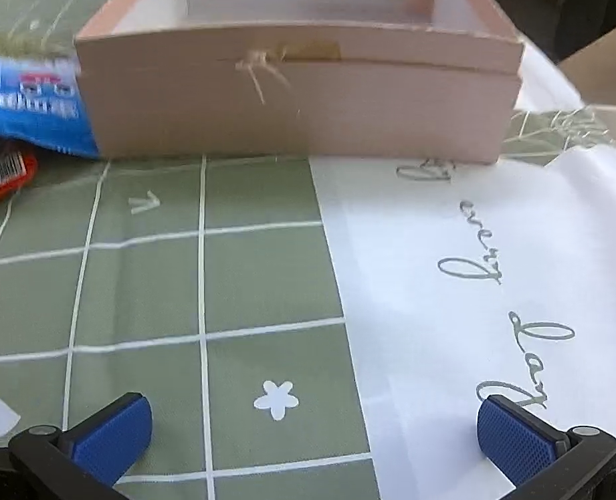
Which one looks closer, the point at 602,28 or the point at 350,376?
the point at 350,376

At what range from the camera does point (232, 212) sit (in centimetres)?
20.7

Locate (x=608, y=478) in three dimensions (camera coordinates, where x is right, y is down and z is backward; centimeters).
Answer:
(5.4, 4.0, -7.1)

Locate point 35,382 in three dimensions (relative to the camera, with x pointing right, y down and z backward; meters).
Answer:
(-0.097, 0.046, -0.154)

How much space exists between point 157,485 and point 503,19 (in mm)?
236

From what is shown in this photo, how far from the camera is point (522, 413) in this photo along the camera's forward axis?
0.353 ft

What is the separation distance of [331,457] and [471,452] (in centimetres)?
4.4

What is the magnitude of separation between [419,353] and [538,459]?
0.244ft

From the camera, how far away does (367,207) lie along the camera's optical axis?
8.23 inches

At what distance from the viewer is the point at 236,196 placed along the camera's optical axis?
0.21 meters

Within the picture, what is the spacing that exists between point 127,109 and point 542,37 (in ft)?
8.20

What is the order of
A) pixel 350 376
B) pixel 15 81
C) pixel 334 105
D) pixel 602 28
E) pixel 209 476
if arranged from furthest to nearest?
pixel 602 28
pixel 15 81
pixel 334 105
pixel 350 376
pixel 209 476

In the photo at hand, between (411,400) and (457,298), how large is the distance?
45 mm

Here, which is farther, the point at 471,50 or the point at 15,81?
the point at 15,81

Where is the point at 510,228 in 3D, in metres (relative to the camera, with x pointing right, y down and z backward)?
(0.086, -0.010, -0.200)

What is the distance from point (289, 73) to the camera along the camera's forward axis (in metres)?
0.20

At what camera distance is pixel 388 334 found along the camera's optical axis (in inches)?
6.62

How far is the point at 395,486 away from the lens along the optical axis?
134mm

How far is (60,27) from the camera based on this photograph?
1.237 feet

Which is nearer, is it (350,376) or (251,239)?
(350,376)

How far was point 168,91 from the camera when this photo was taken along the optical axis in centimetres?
20.8

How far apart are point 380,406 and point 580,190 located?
0.15 metres

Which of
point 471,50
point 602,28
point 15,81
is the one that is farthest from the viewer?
point 602,28
